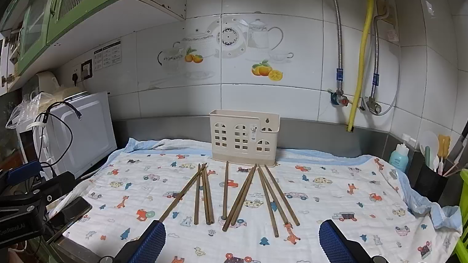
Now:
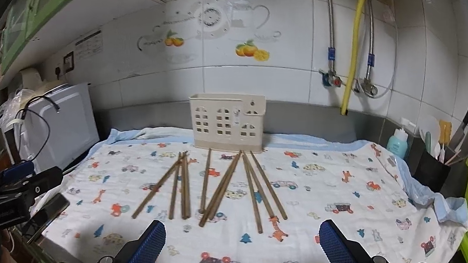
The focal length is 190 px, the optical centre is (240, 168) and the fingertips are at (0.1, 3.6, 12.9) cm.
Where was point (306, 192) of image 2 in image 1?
[315, 202]
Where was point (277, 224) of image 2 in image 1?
[291, 229]
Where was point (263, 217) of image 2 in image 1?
[278, 223]
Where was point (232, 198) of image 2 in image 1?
[250, 207]
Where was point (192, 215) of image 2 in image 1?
[215, 221]
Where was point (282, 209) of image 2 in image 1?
[294, 217]
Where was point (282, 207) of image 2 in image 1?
[294, 215]
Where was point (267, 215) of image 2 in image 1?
[282, 221]
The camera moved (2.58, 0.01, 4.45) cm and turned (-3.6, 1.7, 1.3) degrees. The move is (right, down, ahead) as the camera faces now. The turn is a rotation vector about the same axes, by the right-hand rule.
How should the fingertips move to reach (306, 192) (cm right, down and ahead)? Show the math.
Same point in image 1: (315, 202)
Lens distortion: small
Without the rotation = (315, 202) rotated by (3.6, -1.7, -1.3) degrees = (309, 188)
Parallax in y = 188 - 192 = -4 px, too small to triangulate
Depth ≈ 36.1 cm
Right of the camera ≈ 13.2 cm
Down from the camera ≈ 4.7 cm
From the fingertips = (right, down, depth) - fingertips = (13.2, 4.7, 36.1) - (0.1, 3.6, 12.9) = (13.1, 1.1, 23.2) cm
Between the fingers? no
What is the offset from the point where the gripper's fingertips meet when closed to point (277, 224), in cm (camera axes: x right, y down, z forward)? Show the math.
Same point in image 1: (291, 229)
Lens distortion: small
Without the rotation = (291, 229) rotated by (3.6, -1.7, -1.3) degrees = (285, 215)
Parallax in y = 215 - 224 = -9 px, too small to triangulate
Depth ≈ 29.4 cm
Right of the camera ≈ 6.0 cm
Down from the camera ≈ 9.0 cm
From the fingertips = (right, down, depth) - fingertips = (6.0, 9.0, 29.4) - (0.1, 3.6, 12.9) = (5.9, 5.4, 16.5) cm
Between the fingers? no
